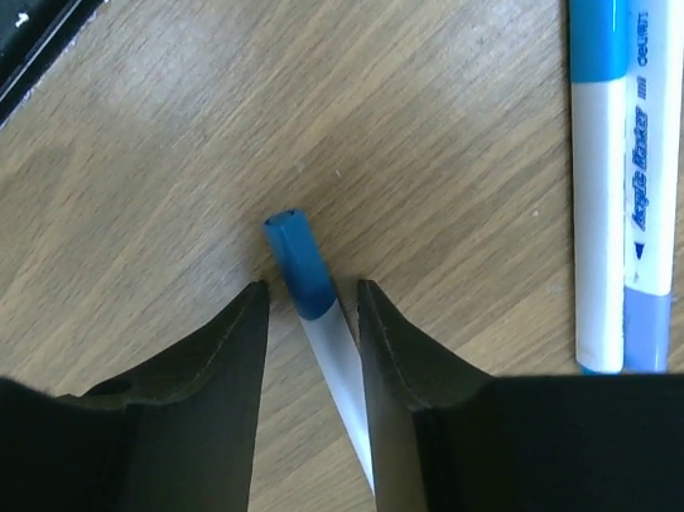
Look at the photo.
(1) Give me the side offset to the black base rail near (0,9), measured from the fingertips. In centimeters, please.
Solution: 8.0 centimeters left
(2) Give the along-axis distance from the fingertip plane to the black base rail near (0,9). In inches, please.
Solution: 1.8 inches
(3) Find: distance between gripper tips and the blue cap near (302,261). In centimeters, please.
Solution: 1.4 centimeters
